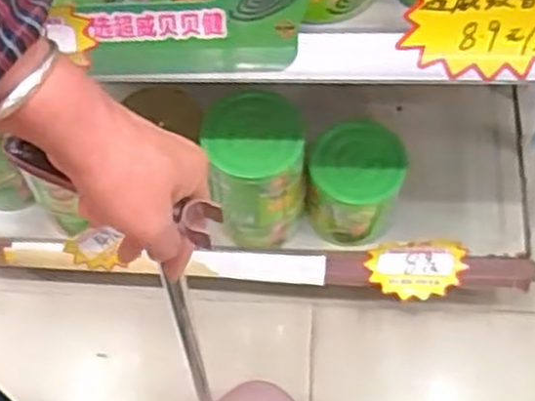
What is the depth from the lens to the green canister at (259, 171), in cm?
109.3
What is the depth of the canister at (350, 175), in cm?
113.3
